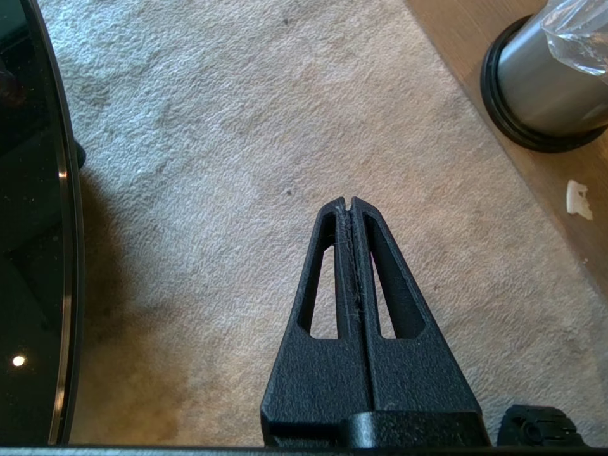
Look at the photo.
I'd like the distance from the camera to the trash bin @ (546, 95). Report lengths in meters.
0.580 meters

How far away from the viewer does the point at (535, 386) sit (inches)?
25.3 inches

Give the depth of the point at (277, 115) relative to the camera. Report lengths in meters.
0.676 meters

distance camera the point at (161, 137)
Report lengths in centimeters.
67.1 centimeters

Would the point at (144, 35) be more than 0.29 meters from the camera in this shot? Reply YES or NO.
YES

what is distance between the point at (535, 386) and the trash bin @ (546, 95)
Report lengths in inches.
17.5 inches

